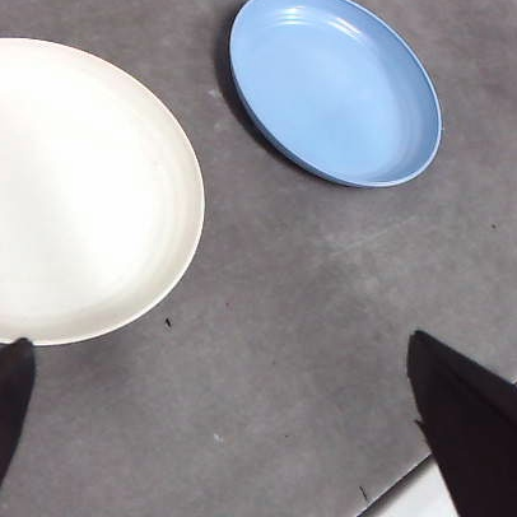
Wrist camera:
[request] Looking at the image, is the white plate at (23, 185) situated on the gripper's left or right?
[reply] My answer: left.
[request] which way to nudge the arm for the blue plate at (331, 83), left or right
[reply] Confirmed: right.
[request] Along the approach axis only, how far from the fingertips to the white plate at (23, 185)?
[reply] 23.7 cm forward.
[request] How far forward, along the gripper's axis, is the blue plate at (331, 83) from the tips of the jaws?
[reply] Roughly 40.6 cm ahead of the tips.
